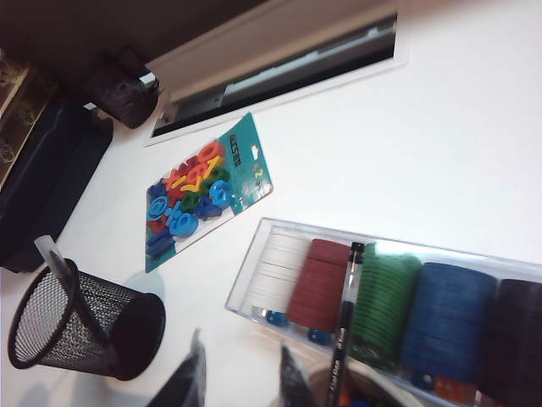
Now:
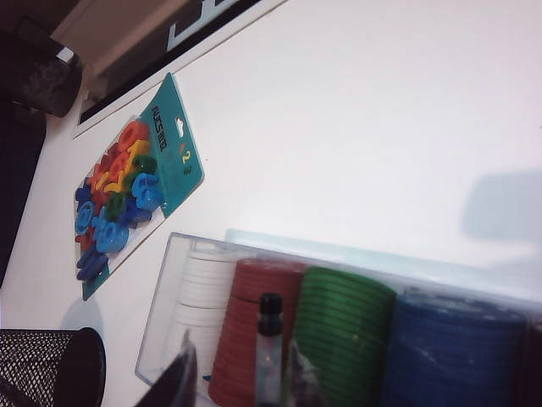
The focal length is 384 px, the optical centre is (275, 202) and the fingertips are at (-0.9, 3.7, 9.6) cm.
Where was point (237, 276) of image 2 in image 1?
[314, 246]
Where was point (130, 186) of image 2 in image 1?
[208, 188]
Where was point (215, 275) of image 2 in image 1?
[293, 247]
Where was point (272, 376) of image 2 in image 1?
[354, 288]
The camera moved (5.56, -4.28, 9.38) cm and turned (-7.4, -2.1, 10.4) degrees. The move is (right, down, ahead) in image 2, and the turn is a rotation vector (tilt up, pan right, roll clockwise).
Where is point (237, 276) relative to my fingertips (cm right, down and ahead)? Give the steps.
Same point in image 1: (314, 246)
Lens distortion: small
Corrected for the turn = (314, 246) rotated by (7.4, 2.1, -10.4) degrees = (331, 188)
Shift in x = 331 - 237 = 94 px
Pixels from centre = 331 - 275 = 56 px
Depth = (focal length × move right - pixels from centre × move ahead) / shift = (384 × 5.56 - 56 × 9.38) / 94 = (2135.04 - 525.28) / 94 = 1609.76 / 94 = 17.1 cm
Right of the camera = (x - centre x) × depth / focal length = (237 - 275) × 17.1 / 384 = -1.7 cm
Down from the camera = (y - centre y) × depth / focal length = (276 - 202) × 17.1 / 384 = 3.3 cm
From the fingertips = (right, down, depth) - fingertips = (-1.7, 3.3, 17.1) - (-0.9, 3.7, 9.6) = (-0.8, -0.4, 7.5) cm
If I closed now, would that point be between the fingertips? no
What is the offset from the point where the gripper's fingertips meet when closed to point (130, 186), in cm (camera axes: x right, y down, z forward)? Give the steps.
Same point in image 1: (208, 188)
Lens distortion: small
Corrected for the turn = (208, 188) rotated by (7.4, 2.1, -10.4) degrees = (216, 150)
Shift in x = 216 - 130 = 86 px
Pixels from centre = 216 - 275 = -59 px
Depth = (focal length × move right - pixels from centre × move ahead) / shift = (384 × 5.56 - (-59) × 9.38) / 86 = (2135.04 - (-553.42)) / 86 = 2688.46 / 86 = 31.3 cm
Right of the camera = (x - centre x) × depth / focal length = (130 - 275) × 31.3 / 384 = -11.8 cm
Down from the camera = (y - centre y) × depth / focal length = (186 - 202) × 31.3 / 384 = -1.3 cm
From the fingertips = (right, down, depth) - fingertips = (-11.8, -1.3, 31.3) - (-0.9, 3.7, 9.6) = (-10.9, -5.0, 21.7) cm
If I closed now, would that point be between the fingertips? no
